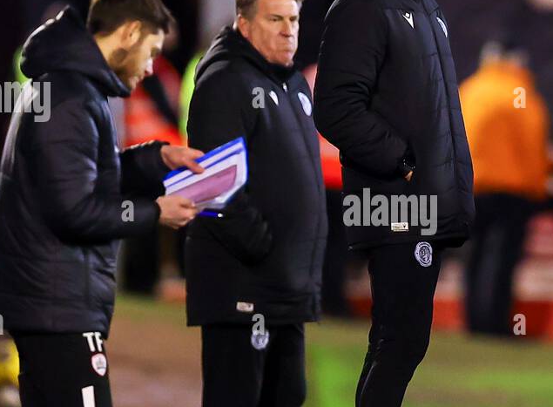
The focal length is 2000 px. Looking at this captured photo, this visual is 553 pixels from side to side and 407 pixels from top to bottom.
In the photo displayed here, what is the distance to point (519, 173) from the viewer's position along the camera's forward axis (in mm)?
15001

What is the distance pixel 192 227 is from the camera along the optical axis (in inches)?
270

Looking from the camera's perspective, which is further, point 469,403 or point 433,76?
point 469,403

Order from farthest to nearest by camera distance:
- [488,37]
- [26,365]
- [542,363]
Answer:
[488,37], [542,363], [26,365]

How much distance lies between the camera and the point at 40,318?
18.9ft

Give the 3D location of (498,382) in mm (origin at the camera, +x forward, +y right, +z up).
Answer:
(12441, 1387, -1116)

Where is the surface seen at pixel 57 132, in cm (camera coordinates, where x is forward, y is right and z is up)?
(572, -62, 20)

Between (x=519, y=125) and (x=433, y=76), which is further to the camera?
(x=519, y=125)

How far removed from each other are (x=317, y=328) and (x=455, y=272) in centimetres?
192

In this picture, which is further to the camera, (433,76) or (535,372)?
(535,372)

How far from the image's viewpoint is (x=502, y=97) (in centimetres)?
1475

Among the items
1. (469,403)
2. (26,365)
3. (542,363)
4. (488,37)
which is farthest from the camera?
(488,37)

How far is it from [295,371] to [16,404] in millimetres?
4626

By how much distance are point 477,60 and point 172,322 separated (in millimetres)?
4007

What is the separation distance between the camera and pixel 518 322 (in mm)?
15207

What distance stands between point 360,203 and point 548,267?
9730 mm

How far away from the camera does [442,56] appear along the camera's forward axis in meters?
6.67

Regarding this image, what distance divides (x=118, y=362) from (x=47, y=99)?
6887 millimetres

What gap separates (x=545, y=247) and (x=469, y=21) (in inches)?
84.1

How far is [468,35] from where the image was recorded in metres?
17.0

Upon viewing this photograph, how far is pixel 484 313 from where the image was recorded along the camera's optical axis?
49.8ft

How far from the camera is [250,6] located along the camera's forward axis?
22.6 feet

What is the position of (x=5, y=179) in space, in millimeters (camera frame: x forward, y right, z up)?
(5890, -788, 70)
